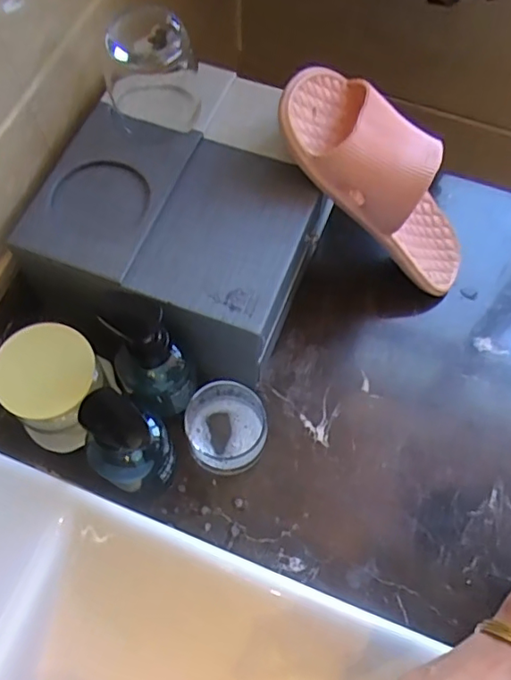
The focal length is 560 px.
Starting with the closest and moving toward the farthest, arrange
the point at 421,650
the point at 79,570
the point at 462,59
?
the point at 421,650, the point at 79,570, the point at 462,59

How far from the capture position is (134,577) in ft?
1.229

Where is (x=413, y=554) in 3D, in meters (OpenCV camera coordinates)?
(0.141, 0.192, 0.494)

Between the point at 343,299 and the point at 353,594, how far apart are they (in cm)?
29.7

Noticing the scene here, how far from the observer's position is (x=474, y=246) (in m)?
0.638

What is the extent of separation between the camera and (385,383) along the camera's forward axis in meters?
0.564

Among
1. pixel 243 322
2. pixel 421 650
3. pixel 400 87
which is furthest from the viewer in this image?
pixel 400 87

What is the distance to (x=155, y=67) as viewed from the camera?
18.91 inches

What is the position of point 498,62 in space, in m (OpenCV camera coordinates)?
(0.322, -0.368, 0.774)

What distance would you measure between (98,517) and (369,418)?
28.2 centimetres

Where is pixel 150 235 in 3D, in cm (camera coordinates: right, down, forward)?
(-8.8, -8.8, 47.0)

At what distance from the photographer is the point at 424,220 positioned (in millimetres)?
590

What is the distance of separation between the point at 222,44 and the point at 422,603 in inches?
32.00

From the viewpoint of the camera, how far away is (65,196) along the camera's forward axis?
487mm

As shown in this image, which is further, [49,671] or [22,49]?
[22,49]

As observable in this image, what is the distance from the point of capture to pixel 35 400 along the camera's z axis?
44.2 cm

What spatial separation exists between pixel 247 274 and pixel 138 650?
29.6 centimetres

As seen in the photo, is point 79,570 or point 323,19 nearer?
point 79,570

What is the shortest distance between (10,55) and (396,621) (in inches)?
21.50

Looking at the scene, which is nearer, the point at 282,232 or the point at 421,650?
the point at 421,650

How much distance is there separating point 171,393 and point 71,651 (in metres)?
0.207

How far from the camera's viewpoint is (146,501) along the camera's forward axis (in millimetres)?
503

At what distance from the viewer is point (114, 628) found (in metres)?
0.383
